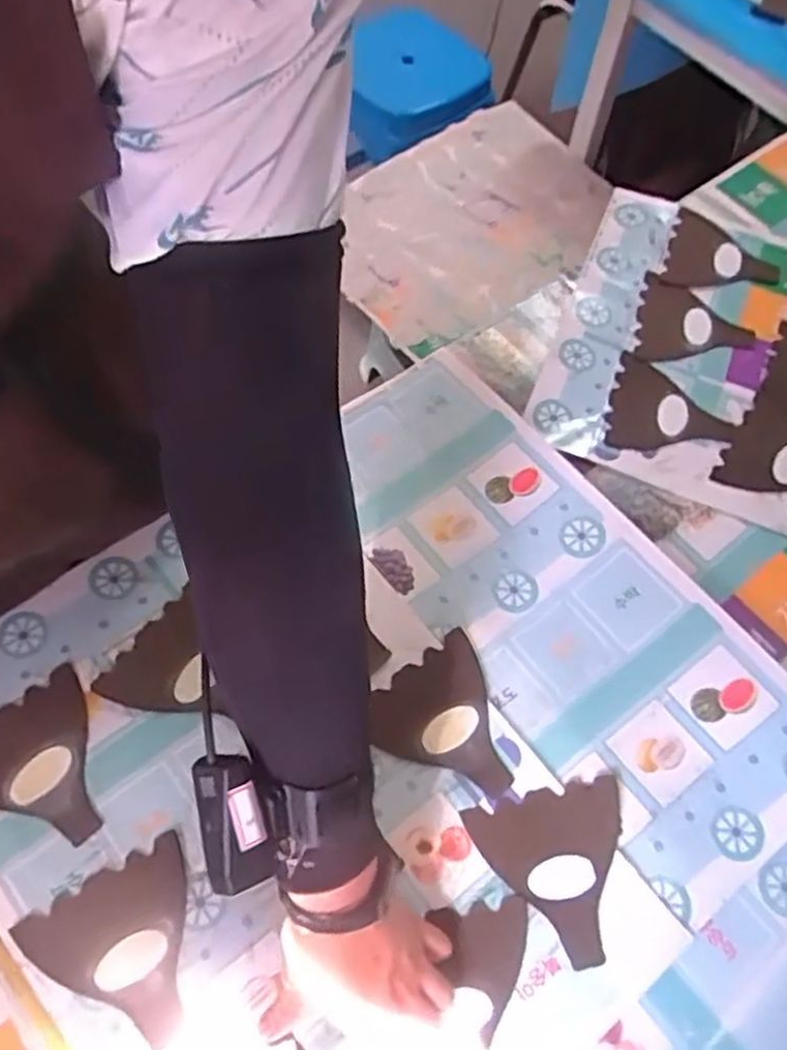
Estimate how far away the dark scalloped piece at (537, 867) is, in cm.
56.4
